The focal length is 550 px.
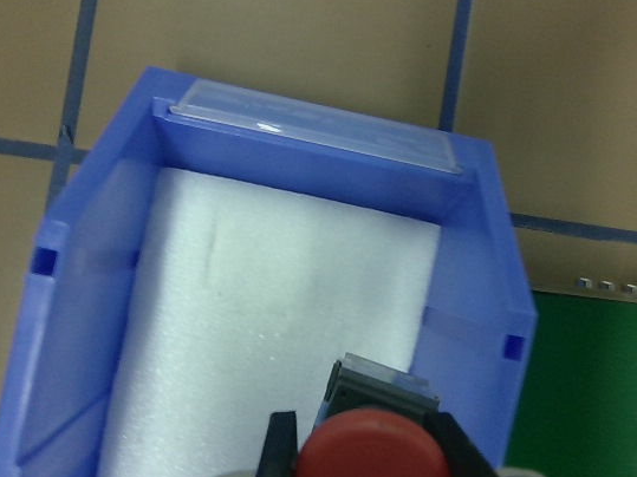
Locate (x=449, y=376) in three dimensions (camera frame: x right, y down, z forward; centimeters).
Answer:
(6.4, 6.7, 26.5)

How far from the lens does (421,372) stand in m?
0.302

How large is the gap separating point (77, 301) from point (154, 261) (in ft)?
0.255

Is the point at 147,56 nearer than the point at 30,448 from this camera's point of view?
No

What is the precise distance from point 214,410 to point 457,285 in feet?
0.510

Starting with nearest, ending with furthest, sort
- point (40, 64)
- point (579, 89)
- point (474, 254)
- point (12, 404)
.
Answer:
point (12, 404)
point (474, 254)
point (40, 64)
point (579, 89)

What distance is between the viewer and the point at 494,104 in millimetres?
368

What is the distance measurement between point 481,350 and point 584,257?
0.578 ft

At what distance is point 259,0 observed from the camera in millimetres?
352

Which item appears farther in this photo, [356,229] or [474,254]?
[356,229]

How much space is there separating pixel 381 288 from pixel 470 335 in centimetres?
8.3

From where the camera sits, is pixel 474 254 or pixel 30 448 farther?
pixel 474 254

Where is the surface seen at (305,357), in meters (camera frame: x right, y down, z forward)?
(-0.008, 0.070, 0.322)

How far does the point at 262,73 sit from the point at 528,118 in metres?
0.180

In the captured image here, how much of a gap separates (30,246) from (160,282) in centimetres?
9.1

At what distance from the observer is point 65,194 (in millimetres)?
230

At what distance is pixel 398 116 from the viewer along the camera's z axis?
36.3cm

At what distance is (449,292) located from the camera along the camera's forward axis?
0.964 ft

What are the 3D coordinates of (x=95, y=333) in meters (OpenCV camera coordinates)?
(-0.111, 0.047, 0.271)

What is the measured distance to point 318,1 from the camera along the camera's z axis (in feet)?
1.168

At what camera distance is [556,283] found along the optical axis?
1.211ft

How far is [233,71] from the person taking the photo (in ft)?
1.155

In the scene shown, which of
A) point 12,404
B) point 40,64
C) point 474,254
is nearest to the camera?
point 12,404
